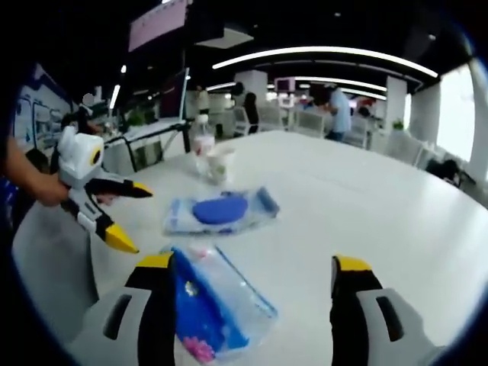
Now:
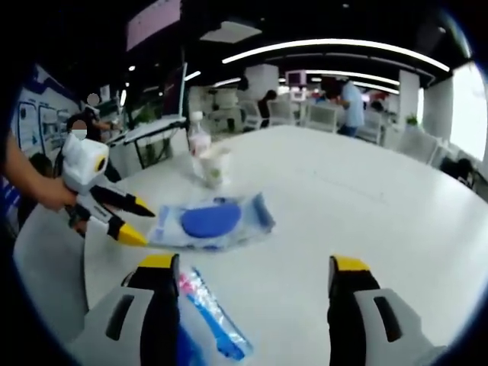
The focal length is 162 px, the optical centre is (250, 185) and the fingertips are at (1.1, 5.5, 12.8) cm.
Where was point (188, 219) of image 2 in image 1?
[200, 209]
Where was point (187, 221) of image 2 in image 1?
[199, 211]
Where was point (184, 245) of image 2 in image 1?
[200, 231]
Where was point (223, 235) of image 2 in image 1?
[234, 222]
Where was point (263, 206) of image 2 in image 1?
[267, 196]
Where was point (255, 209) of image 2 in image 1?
[260, 199]
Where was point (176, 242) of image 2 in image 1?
[191, 228]
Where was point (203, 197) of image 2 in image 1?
[210, 191]
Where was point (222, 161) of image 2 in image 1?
[227, 159]
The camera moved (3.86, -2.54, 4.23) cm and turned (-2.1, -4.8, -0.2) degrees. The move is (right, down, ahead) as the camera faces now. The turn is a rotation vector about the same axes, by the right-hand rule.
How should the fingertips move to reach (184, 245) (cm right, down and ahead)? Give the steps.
Same point in image 1: (200, 231)
Lens distortion: too large to triangulate
Estimated depth ≈ 22.2 cm
Right of the camera ≈ -10.3 cm
Down from the camera ≈ 9.3 cm
Offset = (right, down, depth) - fingertips = (-10.3, 9.3, 22.2) - (1.1, 5.5, 12.8) = (-11.4, 3.8, 9.4) cm
Between the fingers? no
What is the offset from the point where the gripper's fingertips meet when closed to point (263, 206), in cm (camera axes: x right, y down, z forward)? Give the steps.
Same point in image 1: (267, 196)
Lens distortion: small
With the camera's turn undone = (267, 196) rotated by (2.1, 4.8, 0.2) degrees = (281, 190)
Shift in x = 281 - 263 = 18 px
Pixels from centre = 281 - 250 = 31 px
Depth = (focal length * move right - pixels from centre * move ahead) / shift = (162 * 3.86 - 31 * 4.23) / 18 = (625.32 - 131.13) / 18 = 494.19 / 18 = 27.5 cm
Right of the camera = (x - centre x) * depth / focal length = (263 - 250) * 27.5 / 162 = 2.2 cm
Down from the camera = (y - centre y) * depth / focal length = (206 - 185) * 27.5 / 162 = 3.6 cm
Offset = (right, down, depth) - fingertips = (2.2, 3.6, 27.5) - (1.1, 5.5, 12.8) = (1.1, -1.9, 14.7) cm
Between the fingers? no
